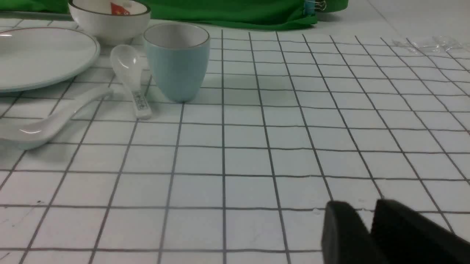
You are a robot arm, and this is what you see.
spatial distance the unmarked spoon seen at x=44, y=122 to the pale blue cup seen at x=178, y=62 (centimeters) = 15.8
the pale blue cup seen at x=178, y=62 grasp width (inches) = 2.7
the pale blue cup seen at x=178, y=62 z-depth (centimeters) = 36.6
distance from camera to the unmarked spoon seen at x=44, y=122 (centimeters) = 36.2
